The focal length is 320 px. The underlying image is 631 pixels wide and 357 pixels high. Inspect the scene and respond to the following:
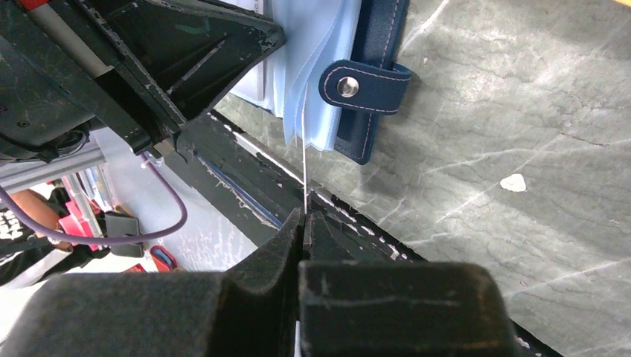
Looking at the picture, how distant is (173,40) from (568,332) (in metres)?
0.238

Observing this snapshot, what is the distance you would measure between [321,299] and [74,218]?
4.934 feet

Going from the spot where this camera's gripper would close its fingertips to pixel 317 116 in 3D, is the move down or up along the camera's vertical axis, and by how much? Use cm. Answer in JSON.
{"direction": "up", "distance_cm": 5.3}

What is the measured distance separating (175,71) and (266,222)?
0.556 ft

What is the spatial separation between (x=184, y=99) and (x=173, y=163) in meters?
0.258

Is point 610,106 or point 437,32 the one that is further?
point 437,32

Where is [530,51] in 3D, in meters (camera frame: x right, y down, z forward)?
(0.080, -0.048, 0.121)

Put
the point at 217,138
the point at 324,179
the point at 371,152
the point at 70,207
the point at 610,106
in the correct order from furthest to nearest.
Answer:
1. the point at 70,207
2. the point at 217,138
3. the point at 324,179
4. the point at 371,152
5. the point at 610,106

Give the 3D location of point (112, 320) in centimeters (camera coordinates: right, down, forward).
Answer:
(-2.0, 1.4, 3.0)

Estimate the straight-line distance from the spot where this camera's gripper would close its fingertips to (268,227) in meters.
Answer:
0.162

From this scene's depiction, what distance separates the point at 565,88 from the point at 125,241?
34.8cm

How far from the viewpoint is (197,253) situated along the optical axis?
49.2cm

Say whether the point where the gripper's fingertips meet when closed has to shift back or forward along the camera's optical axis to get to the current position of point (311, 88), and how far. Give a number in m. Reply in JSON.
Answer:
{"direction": "forward", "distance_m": 0.029}

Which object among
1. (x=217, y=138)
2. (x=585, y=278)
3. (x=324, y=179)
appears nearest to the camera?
(x=585, y=278)

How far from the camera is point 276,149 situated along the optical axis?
0.840 ft

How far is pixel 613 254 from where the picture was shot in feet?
0.423

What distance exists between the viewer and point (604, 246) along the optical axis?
130 mm

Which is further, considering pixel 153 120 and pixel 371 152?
pixel 371 152

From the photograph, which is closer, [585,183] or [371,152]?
[585,183]

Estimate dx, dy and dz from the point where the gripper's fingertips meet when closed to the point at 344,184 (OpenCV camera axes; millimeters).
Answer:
(22, -13, 70)

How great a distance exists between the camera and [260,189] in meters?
0.294

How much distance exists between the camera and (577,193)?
0.129m

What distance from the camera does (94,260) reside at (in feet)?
4.315

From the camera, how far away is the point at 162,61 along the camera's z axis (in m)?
0.158

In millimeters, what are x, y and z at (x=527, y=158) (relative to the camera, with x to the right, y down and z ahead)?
(88, -8, 137)

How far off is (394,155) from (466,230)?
0.055m

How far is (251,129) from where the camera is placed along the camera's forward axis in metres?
0.269
